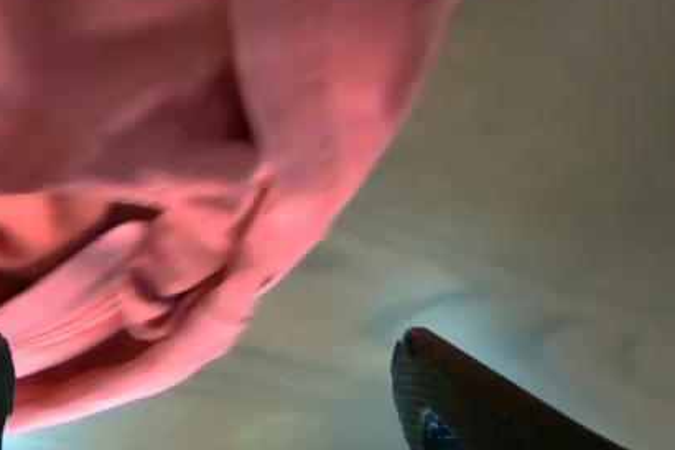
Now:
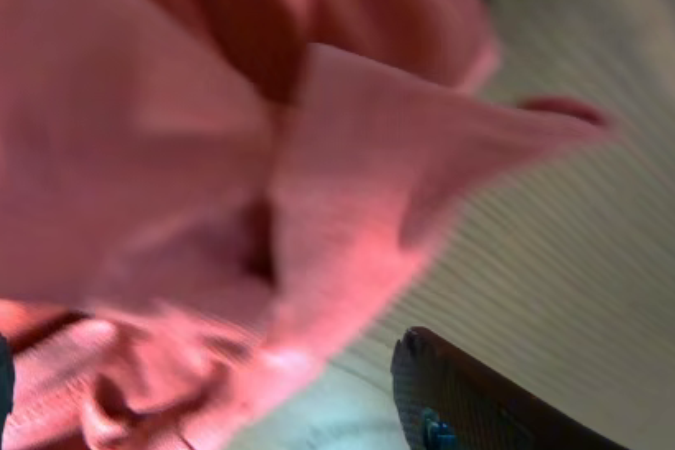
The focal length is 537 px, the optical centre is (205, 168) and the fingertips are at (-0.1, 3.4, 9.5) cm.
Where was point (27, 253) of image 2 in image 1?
[17, 155]
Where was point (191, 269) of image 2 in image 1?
[172, 143]
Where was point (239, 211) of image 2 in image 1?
[207, 82]
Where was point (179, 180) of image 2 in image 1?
[144, 64]
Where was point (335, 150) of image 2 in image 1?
out of view
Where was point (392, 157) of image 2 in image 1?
out of view
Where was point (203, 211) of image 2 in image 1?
[171, 88]
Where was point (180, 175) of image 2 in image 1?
[144, 60]
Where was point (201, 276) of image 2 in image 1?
[183, 147]
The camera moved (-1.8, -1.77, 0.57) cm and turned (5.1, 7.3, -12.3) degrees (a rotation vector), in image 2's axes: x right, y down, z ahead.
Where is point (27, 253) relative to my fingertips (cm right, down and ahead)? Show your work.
In image 1: (17, 155)
Lens distortion: small
With the camera's turn undone = (17, 155) rotated by (-5.1, -7.3, 12.3) degrees = (-61, 154)
Disparity in y = 154 - 253 = -99 px
Pixels from centre = 154 - 168 = -14 px
Depth = (focal length * move down - pixels from centre * move ahead) / disparity = (537 * (-1.77) - (-14) * 0.57) / (-99) = (-950.49 - (-7.98)) / (-99) = -942.51 / (-99) = 9.5 cm
Right of the camera = (x - centre x) * depth / focal length = (27 - 205) * 9.5 / 537 = -3.1 cm
Down from the camera = (y - centre y) * depth / focal length = (253 - 168) * 9.5 / 537 = 1.5 cm
Offset = (right, down, depth) - fingertips = (-3.1, 1.5, 9.5) - (-0.1, 3.4, 9.5) = (-3.0, -1.9, 0.0) cm
Between the fingers? maybe
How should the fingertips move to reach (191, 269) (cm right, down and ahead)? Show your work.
In image 1: (172, 143)
Lens distortion: small
With the camera's turn undone = (172, 143) rotated by (-5.1, -7.3, 12.3) degrees = (104, 177)
Disparity in y = 177 - 269 = -92 px
Pixels from centre = 177 - 168 = 9 px
Depth = (focal length * move down - pixels from centre * move ahead) / disparity = (537 * (-1.77) - 9 * 0.57) / (-92) = (-950.49 - 5.13) / (-92) = -955.62 / (-92) = 10.4 cm
Right of the camera = (x - centre x) * depth / focal length = (191 - 205) * 10.4 / 537 = -0.3 cm
Down from the camera = (y - centre y) * depth / focal length = (269 - 168) * 10.4 / 537 = 2.0 cm
Offset = (right, down, depth) - fingertips = (-0.3, 2.0, 10.4) - (-0.1, 3.4, 9.5) = (-0.2, -1.4, 0.9) cm
Between the fingers? maybe
